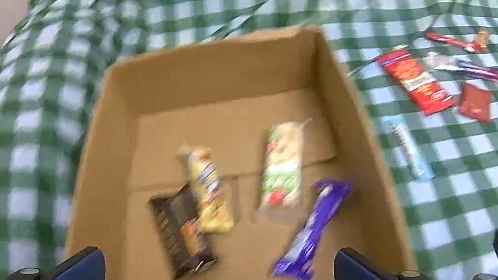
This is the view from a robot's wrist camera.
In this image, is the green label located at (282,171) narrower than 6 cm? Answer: yes
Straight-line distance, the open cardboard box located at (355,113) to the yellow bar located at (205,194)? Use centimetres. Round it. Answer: 17 cm
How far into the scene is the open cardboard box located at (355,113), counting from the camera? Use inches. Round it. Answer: 13 in
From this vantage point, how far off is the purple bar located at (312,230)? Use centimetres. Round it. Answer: 32 cm
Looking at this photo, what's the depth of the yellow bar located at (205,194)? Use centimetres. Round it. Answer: 37 cm
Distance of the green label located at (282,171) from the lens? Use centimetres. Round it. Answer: 37 cm
